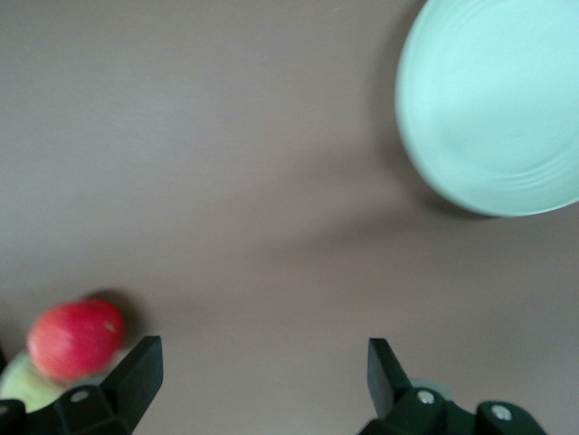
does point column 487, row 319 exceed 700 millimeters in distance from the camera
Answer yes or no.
no
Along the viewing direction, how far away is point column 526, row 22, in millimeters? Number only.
295
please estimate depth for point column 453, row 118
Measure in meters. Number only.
0.313
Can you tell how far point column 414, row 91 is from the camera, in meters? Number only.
0.300
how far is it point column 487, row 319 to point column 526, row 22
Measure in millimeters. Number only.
283
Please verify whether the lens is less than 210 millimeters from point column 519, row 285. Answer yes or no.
no
